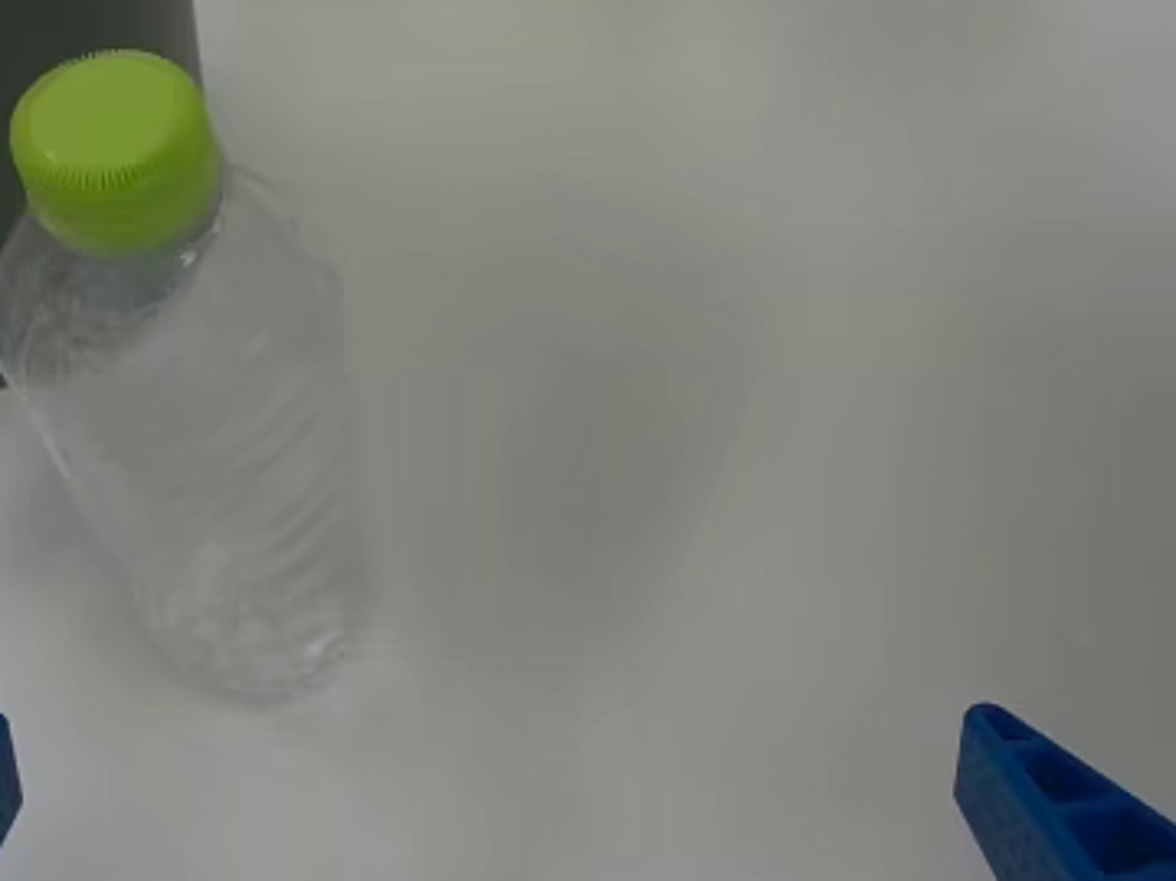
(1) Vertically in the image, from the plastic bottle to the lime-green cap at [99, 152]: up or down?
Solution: Up.
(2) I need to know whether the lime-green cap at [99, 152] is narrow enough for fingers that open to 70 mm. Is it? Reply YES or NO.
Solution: YES.
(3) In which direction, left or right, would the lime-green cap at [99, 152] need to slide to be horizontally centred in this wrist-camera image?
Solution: Right.
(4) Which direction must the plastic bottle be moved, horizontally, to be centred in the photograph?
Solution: Right.
